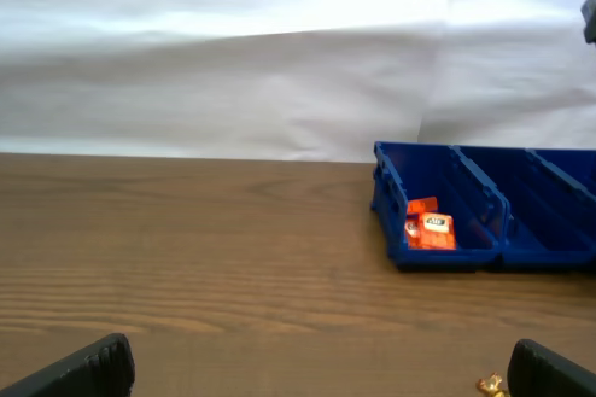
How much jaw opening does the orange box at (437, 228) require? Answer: I'd estimate 3.4 centimeters.
